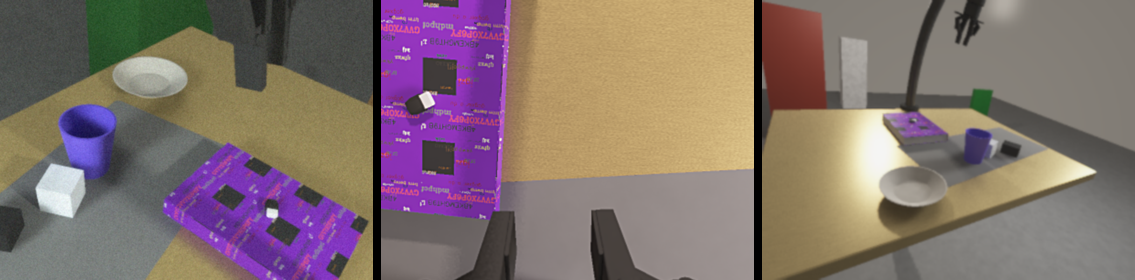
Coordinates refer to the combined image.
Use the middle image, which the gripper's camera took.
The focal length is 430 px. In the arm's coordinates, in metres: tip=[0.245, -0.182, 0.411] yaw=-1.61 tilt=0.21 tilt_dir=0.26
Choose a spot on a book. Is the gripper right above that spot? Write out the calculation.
Book: at (458, 81)
Going straight down, the gripper lands at: (569, 114)
Gap right in the image ~ -0.112 m
Gap up in the image ~ 0.040 m
Image right, in the arm's axes = (cos(yaw), sin(yaw)) = (cos(-1.61), sin(-1.61)) = (-0.039, -0.999)
Image up, in the arm's axes = (-sin(yaw), cos(yaw)) = (0.999, -0.039)
Move = gap right * image right + gap up * image up = -0.112 * (-0.039, -0.999) + 0.040 * (0.999, -0.039) = (0.044, 0.110) m
Target = tip + move = (0.245, -0.182) + (0.044, 0.110) = (0.289, -0.072) m
Length of the move = sqrt(0.044**2 + 0.110**2) = 0.118 m
Lined up (within 0.02 m)? 0.118 >= 0.02, so no
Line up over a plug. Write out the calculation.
Plug: at (419, 104)
Going straight down, the gripper lands at: (569, 114)
Gap right in the image ~ -0.152 m
Gap up in the image ~ 0.019 m
Image right, in the arm's axes = (cos(yaw), sin(yaw)) = (cos(-1.61), sin(-1.61)) = (-0.039, -0.999)
Image up, in the arm's axes = (-sin(yaw), cos(yaw)) = (0.999, -0.039)
Move = gap right * image right + gap up * image up = -0.152 * (-0.039, -0.999) + 0.019 * (0.999, -0.039) = (0.025, 0.151) m
Target = tip + move = (0.245, -0.182) + (0.025, 0.151) = (0.270, -0.031) m
Length of the move = sqrt(0.025**2 + 0.151**2) = 0.153 m
Lined up before moving (within 0.02 m)? 0.153 >= 0.02, so no
